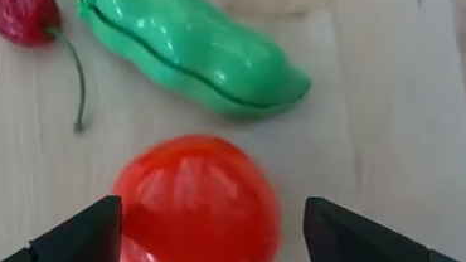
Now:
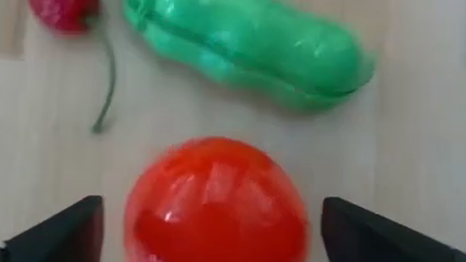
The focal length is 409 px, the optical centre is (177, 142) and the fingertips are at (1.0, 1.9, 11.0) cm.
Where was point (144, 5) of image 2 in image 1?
out of view
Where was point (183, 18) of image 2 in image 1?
[129, 19]
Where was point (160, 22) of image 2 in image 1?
[109, 21]
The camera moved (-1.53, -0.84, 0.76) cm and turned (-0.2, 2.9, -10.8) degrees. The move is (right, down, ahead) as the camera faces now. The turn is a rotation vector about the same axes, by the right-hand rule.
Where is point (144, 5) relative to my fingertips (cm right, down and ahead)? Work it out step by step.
Match in image 1: out of view, so can't triangulate
Depth ≈ 12.8 cm
Right of the camera = (x - centre x) · depth / focal length = (144 - 177) · 12.8 / 409 = -1.0 cm
Down from the camera = (y - centre y) · depth / focal length = (5 - 142) · 12.8 / 409 = -4.3 cm
Offset = (right, down, depth) - fingertips = (-1.0, -4.3, 12.8) - (1.0, 1.9, 11.0) = (-2.0, -6.2, 1.8) cm
Between the fingers? no
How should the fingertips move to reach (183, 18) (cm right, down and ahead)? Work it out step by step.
Match in image 1: (129, 19)
Lens distortion: small
With the camera's turn undone = (129, 19) rotated by (0.2, -2.9, 10.8) degrees = (132, 8)
Disparity in x = 132 - 183 = -51 px
Pixels from centre = 132 - 177 = -45 px
Depth = (focal length · move right - pixels from centre · move ahead) / disparity = (409 · (-1.53) - (-45) · 0.76) / (-51) = (-625.77 - (-34.2)) / (-51) = -591.57 / (-51) = 11.6 cm
Right of the camera = (x - centre x) · depth / focal length = (183 - 177) · 11.6 / 409 = 0.2 cm
Down from the camera = (y - centre y) · depth / focal length = (18 - 142) · 11.6 / 409 = -3.5 cm
Offset = (right, down, depth) - fingertips = (0.2, -3.5, 11.6) - (1.0, 1.9, 11.0) = (-0.8, -5.4, 0.6) cm
Between the fingers? no
